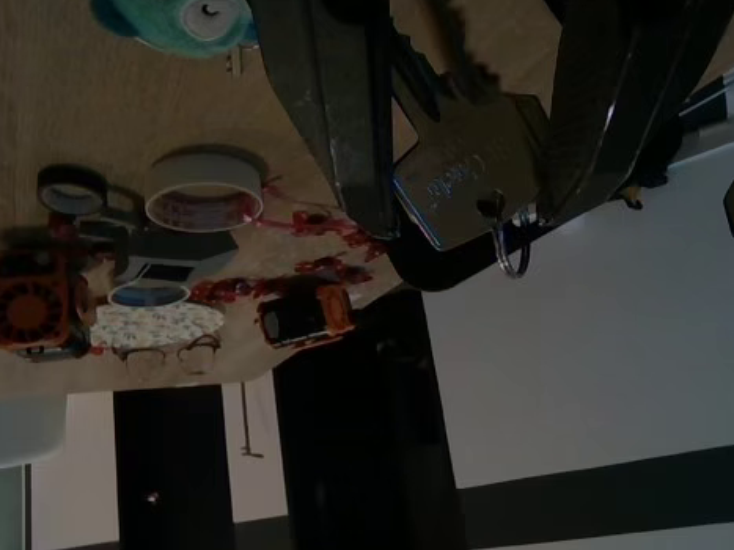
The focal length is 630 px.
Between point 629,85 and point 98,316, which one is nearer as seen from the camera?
point 629,85

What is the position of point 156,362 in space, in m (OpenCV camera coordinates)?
(-0.298, 0.125, 0.911)

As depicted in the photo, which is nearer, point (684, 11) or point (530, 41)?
point (684, 11)

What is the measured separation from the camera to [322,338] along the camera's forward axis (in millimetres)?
694

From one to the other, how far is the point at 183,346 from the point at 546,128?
811 mm

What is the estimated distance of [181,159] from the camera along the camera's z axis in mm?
428

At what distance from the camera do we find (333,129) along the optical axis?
7.8 centimetres

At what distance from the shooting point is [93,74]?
348 mm

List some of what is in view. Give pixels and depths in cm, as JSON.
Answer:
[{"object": "silver key", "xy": [462, 187], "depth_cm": 11.1}]

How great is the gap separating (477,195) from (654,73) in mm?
44

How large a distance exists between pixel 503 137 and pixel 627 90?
0.032 meters

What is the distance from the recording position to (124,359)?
2.816ft

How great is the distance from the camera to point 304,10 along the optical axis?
0.065 metres

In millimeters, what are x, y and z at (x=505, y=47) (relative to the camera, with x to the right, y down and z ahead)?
(83, -135, 371)

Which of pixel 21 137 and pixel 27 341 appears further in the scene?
pixel 27 341

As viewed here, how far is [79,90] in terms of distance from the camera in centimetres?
35.8

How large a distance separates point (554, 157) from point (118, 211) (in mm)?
423

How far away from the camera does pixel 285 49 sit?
0.232 feet
